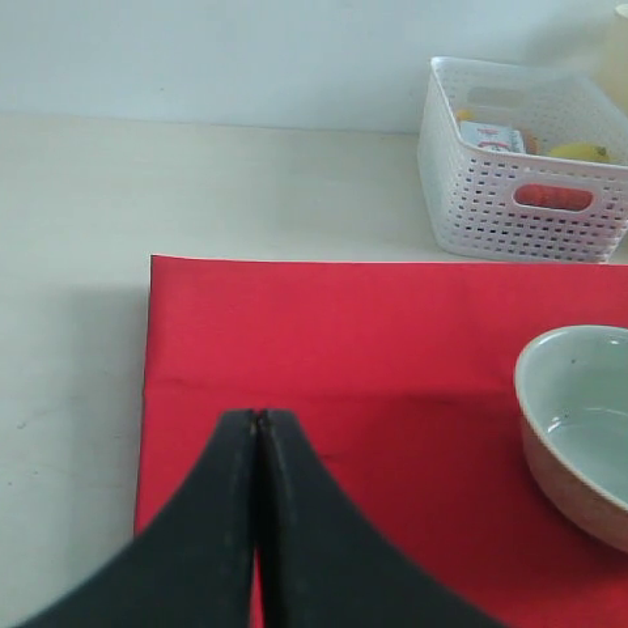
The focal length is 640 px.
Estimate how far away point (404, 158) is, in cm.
62.9
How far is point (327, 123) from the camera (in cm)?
67.0
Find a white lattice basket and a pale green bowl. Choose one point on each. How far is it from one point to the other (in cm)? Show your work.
White lattice basket: at (533, 172), depth ≈ 44.3 cm
Pale green bowl: at (605, 433), depth ≈ 34.2 cm
Gap in the image plane ≈ 15.5 cm
Depth gap = 44.3 - 34.2 = 10.1 cm
Total distance = √(gap in the image plane² + depth gap²) = √(15.5² + 10.1²) = 18.5 cm
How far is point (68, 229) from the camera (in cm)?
48.5
